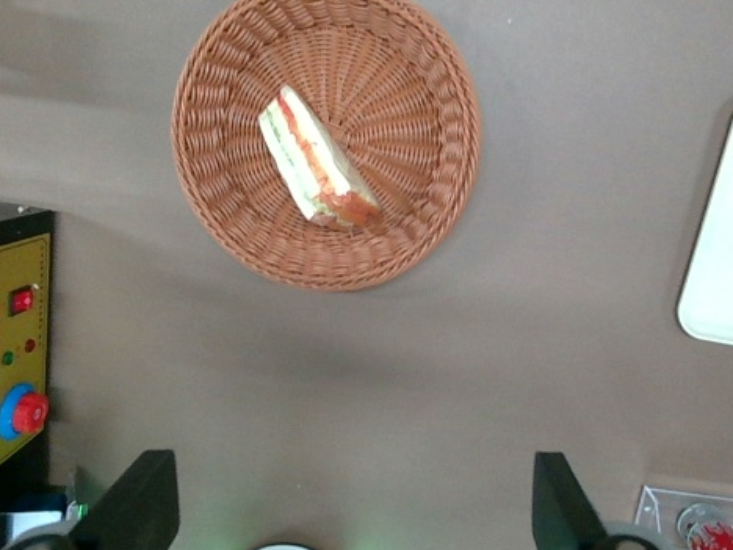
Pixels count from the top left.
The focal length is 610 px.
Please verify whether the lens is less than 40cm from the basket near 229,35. no
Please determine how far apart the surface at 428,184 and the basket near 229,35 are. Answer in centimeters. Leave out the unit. 23.5
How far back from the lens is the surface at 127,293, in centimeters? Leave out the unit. 68.7
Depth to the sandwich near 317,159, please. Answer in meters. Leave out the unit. 0.533
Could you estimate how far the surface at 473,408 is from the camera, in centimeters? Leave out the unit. 68.5
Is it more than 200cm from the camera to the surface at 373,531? no
